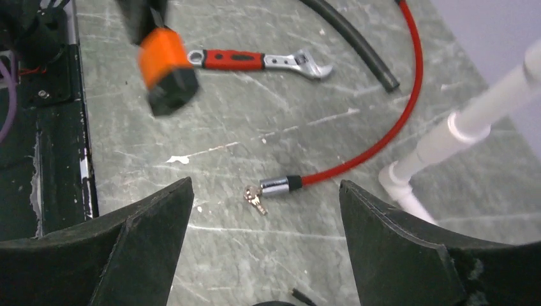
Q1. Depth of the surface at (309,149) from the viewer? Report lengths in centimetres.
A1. Maybe 44.6 cm.

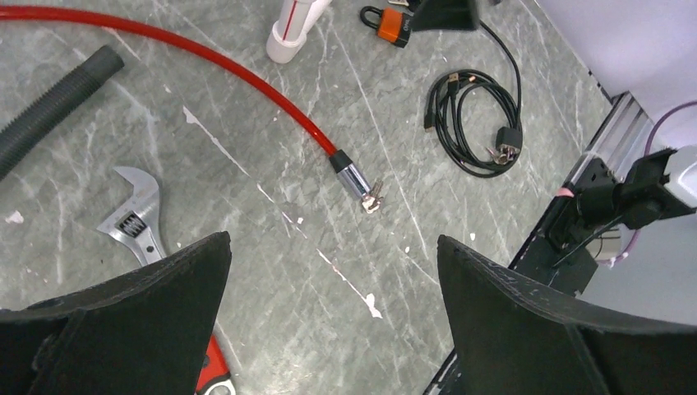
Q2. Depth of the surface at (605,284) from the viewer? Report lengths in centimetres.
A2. Maybe 57.2 cm.

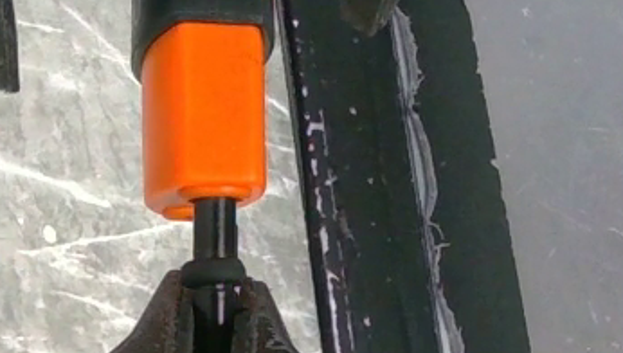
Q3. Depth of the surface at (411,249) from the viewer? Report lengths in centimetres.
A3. Maybe 44.0 cm.

